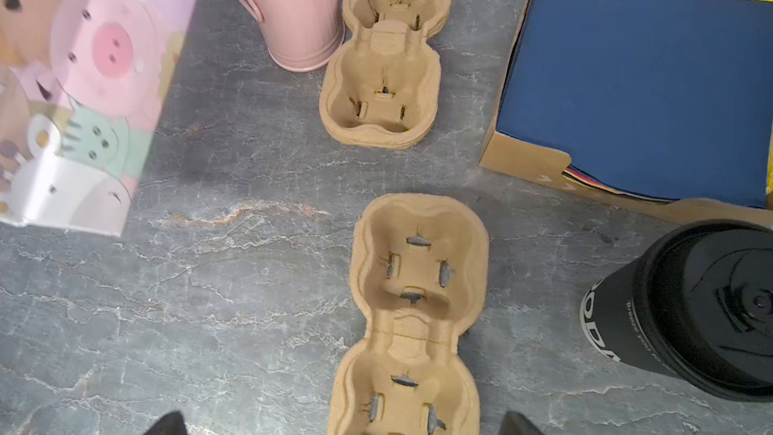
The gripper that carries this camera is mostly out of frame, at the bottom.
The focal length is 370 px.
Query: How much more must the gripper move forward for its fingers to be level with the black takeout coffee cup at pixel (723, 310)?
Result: Approx. 0.08 m.
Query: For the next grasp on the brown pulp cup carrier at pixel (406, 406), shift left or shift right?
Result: Right.
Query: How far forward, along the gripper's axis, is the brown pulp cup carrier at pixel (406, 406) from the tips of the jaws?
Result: Approx. 0.15 m.
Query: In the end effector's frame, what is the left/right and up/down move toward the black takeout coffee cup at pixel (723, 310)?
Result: Right by 0.19 m, down by 0.03 m.
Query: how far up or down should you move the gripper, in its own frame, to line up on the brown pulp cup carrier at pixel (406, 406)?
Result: Down by 0.17 m.
